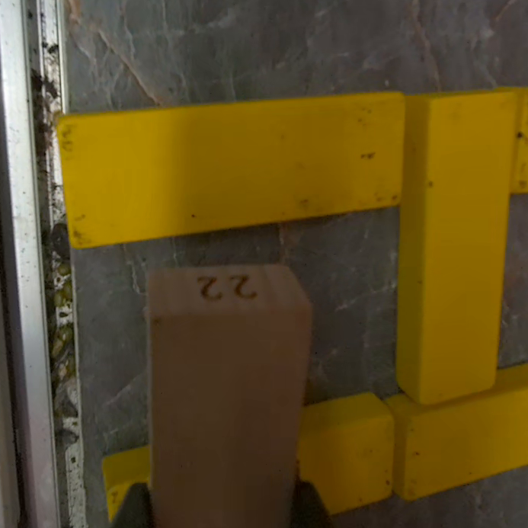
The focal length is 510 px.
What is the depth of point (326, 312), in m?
0.16
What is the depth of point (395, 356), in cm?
17.5
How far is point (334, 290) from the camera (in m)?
0.16
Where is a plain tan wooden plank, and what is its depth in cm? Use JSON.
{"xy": [229, 317], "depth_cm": 7.7}
